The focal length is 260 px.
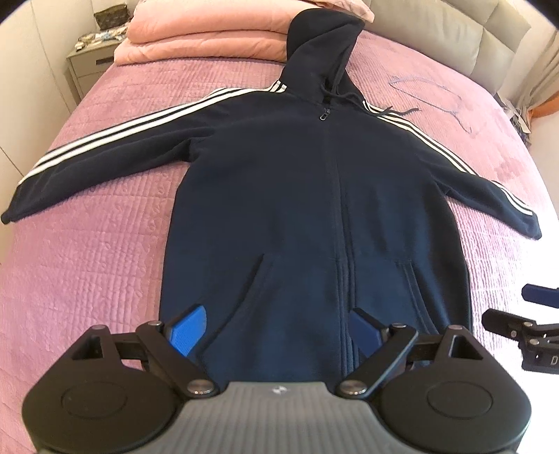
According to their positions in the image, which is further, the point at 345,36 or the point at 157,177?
the point at 345,36

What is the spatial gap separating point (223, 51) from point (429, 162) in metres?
0.58

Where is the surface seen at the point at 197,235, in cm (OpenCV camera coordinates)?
(-10.6, -1.3, 32.7)

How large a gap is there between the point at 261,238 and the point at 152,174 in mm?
214

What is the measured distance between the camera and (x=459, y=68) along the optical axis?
84.9 cm

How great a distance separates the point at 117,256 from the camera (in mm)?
310

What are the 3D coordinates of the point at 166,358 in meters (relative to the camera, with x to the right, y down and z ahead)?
(-0.035, 0.036, 0.070)

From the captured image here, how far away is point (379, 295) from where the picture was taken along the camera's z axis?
326mm

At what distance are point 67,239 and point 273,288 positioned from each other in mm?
330

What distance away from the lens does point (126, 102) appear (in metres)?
0.44

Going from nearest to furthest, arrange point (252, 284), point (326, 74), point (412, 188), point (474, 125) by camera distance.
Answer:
1. point (252, 284)
2. point (412, 188)
3. point (326, 74)
4. point (474, 125)

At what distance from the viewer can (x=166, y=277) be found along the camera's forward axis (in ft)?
0.98

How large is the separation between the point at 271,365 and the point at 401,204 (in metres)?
0.33

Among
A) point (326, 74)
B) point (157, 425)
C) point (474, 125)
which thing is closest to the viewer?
point (157, 425)

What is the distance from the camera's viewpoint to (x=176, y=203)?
34.0 cm

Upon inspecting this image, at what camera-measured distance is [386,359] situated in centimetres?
7.0

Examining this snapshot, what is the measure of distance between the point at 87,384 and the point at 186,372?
31 millimetres

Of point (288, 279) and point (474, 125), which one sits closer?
point (288, 279)

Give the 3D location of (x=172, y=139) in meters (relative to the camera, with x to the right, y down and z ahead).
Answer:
(-0.173, -0.173, 0.369)

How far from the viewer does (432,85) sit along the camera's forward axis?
2.277 ft

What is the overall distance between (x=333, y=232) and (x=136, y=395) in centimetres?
33.4

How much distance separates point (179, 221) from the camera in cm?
33.2

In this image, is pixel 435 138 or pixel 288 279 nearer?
pixel 288 279
